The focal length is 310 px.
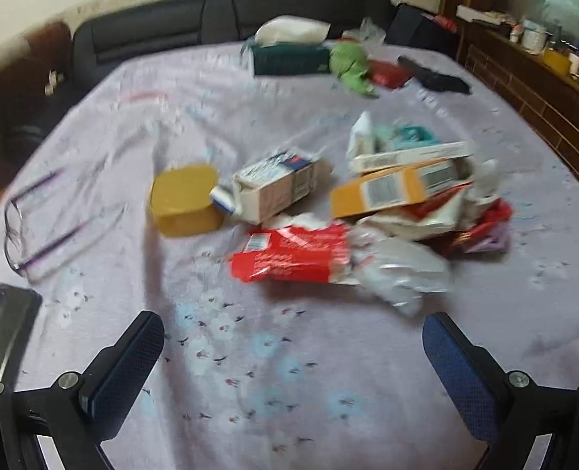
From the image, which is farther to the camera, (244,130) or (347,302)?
(244,130)

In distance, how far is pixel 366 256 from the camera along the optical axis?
0.185 m

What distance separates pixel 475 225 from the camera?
0.221 m

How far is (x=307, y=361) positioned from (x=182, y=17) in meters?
1.631

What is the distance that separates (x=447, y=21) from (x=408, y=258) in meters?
1.515

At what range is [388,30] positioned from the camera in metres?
1.186

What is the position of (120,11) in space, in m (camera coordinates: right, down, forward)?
(-0.950, -1.233, 1.157)

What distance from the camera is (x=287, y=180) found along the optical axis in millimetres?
251

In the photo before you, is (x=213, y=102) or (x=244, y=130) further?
(x=213, y=102)

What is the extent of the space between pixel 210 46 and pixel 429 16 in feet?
3.549

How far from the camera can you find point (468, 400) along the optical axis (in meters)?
0.068

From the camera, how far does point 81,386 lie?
0.206ft

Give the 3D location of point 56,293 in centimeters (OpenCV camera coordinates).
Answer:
(-21.1, 5.5, 21.3)

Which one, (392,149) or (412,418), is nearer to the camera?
(412,418)

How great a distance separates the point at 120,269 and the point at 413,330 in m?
0.242

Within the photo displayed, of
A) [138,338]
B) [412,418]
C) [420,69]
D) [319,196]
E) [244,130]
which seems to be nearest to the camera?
[138,338]

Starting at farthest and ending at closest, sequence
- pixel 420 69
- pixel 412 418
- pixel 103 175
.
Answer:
pixel 420 69, pixel 103 175, pixel 412 418

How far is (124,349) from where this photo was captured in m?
0.083

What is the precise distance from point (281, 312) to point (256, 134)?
0.787ft

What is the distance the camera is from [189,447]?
0.146m

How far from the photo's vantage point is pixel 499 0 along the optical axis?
824 mm

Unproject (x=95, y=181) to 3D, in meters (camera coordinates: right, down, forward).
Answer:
(-0.236, -0.063, 0.311)

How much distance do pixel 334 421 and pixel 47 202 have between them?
0.385 meters
